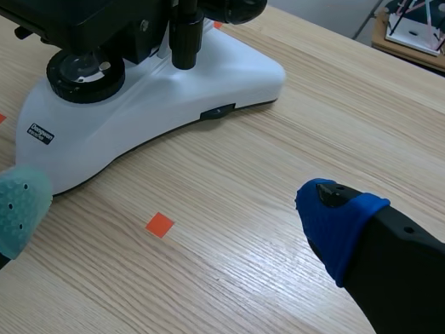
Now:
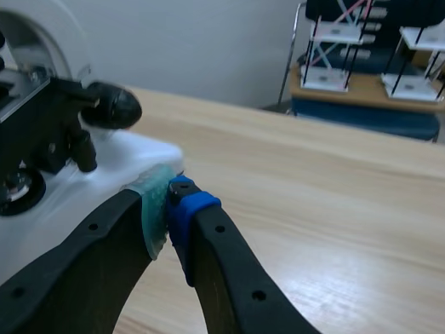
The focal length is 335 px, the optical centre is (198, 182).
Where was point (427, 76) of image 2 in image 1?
out of view
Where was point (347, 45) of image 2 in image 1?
out of view
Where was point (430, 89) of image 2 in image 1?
out of view
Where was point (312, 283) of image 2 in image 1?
hidden
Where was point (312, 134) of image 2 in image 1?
[432, 90]
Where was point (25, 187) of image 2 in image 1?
[100, 71]
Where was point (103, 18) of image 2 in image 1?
out of view
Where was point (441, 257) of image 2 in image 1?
out of view
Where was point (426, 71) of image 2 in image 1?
out of view
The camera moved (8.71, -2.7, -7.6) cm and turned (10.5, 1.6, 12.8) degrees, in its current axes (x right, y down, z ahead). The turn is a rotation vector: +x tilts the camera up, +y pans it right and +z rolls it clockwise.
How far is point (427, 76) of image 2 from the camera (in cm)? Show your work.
Same point in image 1: out of view, so can't triangulate
Depth by eye: about 110.7 cm
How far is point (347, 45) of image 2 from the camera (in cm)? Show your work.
Same point in image 1: out of view, so can't triangulate
Depth by eye: about 114.9 cm
